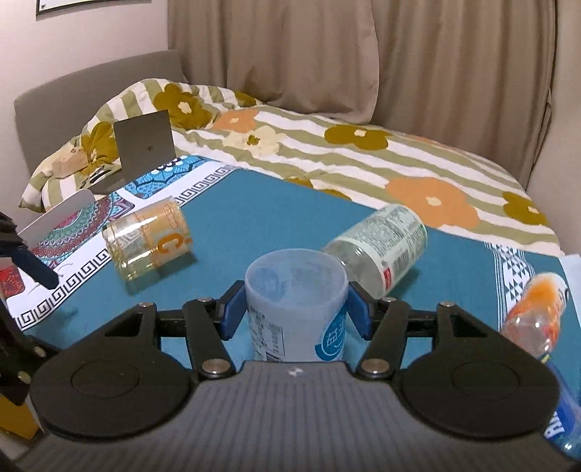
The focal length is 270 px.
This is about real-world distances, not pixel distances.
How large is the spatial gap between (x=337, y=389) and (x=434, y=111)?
143.1 cm

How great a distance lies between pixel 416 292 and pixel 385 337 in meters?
0.187

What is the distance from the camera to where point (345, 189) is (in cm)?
73.6

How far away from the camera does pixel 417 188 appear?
29.49 inches

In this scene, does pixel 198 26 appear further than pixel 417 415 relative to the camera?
Yes

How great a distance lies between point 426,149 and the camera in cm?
95.3

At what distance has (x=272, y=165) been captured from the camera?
34.02 inches

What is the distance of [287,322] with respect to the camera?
11.0cm

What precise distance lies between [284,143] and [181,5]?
129.1 cm

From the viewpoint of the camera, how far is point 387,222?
0.212 meters

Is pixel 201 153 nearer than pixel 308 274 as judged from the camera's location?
No

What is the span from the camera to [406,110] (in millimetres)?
1204

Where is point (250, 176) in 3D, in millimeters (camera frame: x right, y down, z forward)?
(-66, -71, 401)

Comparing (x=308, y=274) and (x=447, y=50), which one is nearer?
(x=308, y=274)

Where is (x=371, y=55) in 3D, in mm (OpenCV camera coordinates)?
(342, -741, 994)

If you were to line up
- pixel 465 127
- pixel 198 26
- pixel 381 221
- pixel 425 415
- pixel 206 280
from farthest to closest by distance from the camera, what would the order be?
pixel 198 26
pixel 465 127
pixel 206 280
pixel 381 221
pixel 425 415

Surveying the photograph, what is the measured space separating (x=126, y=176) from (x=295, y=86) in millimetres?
1060

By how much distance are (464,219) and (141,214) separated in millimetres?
729

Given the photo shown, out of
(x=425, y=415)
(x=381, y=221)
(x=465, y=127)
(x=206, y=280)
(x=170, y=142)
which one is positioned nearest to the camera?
(x=425, y=415)

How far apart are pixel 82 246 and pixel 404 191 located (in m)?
0.761

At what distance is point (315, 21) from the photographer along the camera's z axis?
41.88 inches

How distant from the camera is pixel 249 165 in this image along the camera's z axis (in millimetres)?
851

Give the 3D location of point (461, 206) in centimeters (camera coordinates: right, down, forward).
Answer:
(48.6, -4.9, 68.0)
